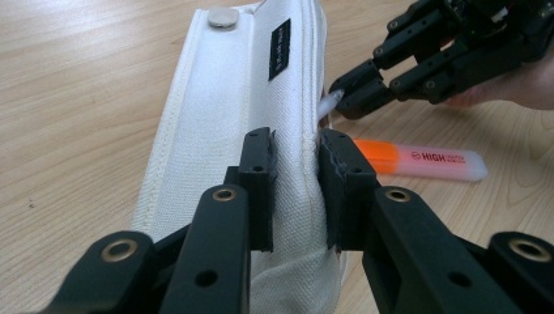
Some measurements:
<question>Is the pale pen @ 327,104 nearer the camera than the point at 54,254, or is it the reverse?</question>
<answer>That's the point at 54,254.</answer>
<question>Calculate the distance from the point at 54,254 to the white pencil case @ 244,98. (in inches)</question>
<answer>About 5.7 in, straight-line.</answer>
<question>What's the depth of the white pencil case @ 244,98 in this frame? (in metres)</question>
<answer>The white pencil case @ 244,98 sits about 0.206 m away.</answer>
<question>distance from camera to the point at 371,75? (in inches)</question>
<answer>I'd estimate 8.4 in.</answer>
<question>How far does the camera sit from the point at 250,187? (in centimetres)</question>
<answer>8.3 cm, roughly.</answer>
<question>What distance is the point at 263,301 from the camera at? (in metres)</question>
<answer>Maybe 0.098 m.</answer>
